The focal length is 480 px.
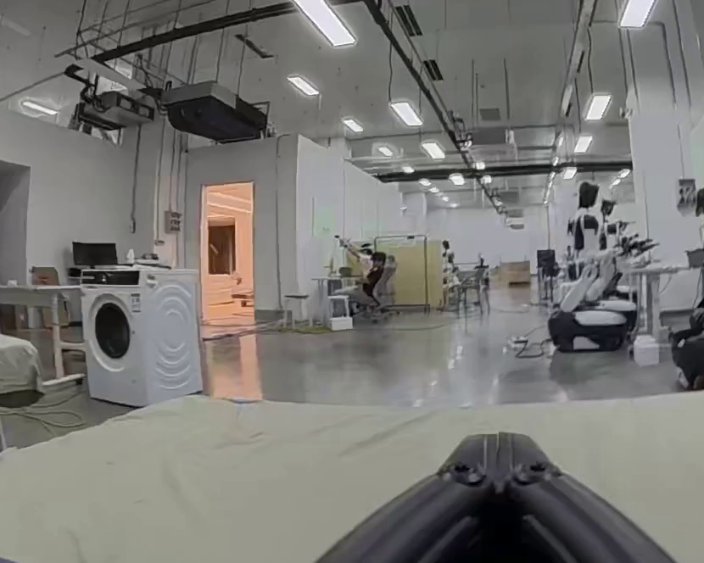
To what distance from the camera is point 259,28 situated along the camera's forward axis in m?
7.011

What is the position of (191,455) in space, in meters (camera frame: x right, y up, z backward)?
(-0.329, -0.337, -0.900)

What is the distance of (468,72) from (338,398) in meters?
6.875

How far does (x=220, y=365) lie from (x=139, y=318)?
2061 millimetres

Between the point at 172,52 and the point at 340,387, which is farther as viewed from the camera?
the point at 172,52

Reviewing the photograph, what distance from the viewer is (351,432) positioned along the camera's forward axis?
1.008m

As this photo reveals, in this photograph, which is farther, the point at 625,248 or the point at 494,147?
the point at 494,147

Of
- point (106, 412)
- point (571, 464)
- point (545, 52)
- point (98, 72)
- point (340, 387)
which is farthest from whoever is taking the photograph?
point (545, 52)

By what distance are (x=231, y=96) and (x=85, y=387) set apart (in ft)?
17.055

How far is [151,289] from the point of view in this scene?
288.1 cm

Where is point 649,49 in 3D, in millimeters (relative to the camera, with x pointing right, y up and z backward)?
(3986, 3264, -5230)

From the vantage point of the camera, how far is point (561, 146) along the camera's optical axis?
7429mm

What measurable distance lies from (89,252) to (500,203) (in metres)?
6.746

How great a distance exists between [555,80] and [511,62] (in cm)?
85.1

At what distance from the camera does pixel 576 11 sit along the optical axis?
5989 millimetres

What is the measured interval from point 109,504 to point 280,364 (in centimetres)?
414.1

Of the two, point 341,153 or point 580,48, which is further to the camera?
point 341,153

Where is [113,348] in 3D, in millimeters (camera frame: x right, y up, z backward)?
(-1562, -442, -2939)

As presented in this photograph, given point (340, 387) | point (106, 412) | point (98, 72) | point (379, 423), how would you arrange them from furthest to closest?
point (98, 72), point (340, 387), point (106, 412), point (379, 423)

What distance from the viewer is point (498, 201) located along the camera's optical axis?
774.4 cm

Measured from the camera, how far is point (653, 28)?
517.5 centimetres

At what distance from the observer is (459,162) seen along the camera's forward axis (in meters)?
8.093

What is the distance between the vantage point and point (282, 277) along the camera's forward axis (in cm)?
774.0
